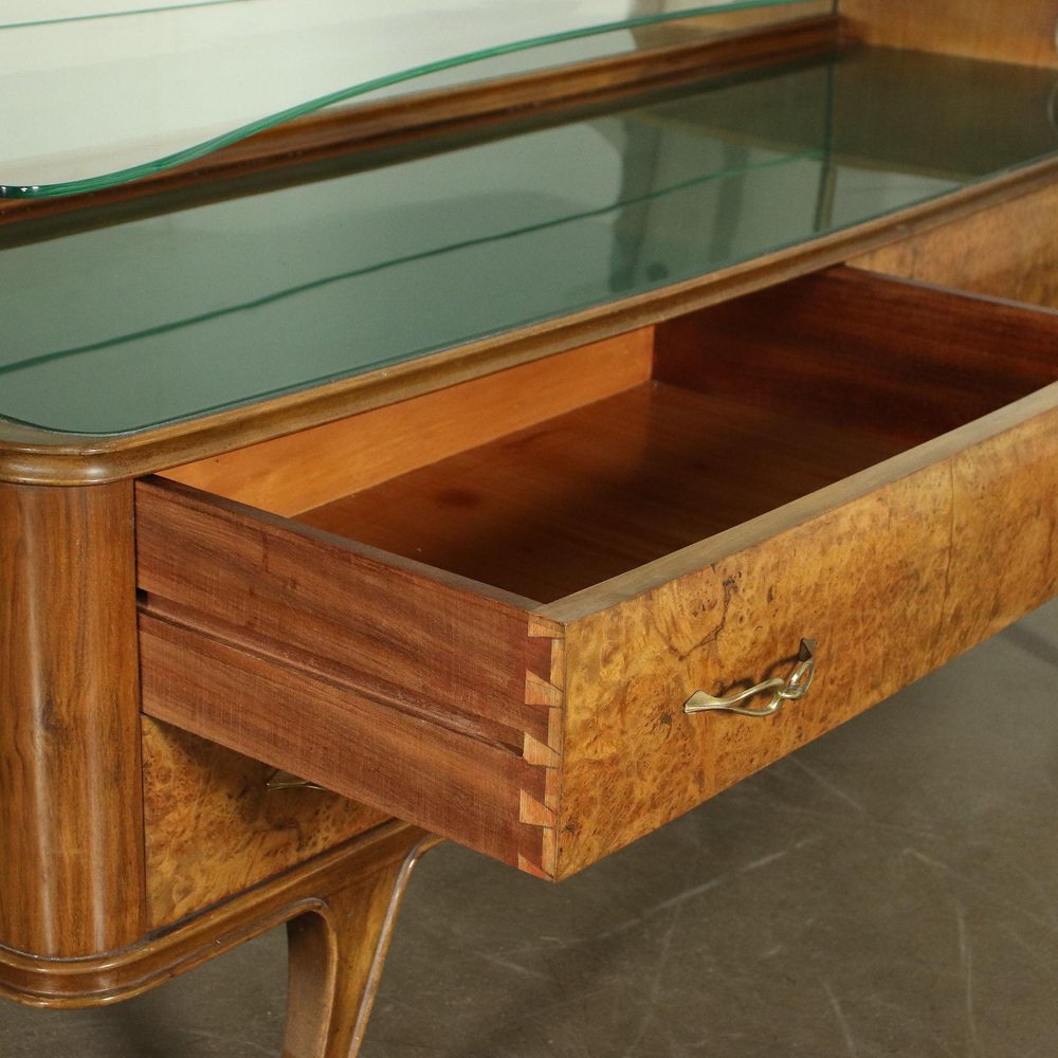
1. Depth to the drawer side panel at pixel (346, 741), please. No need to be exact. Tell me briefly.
Somewhere near 5 ft.
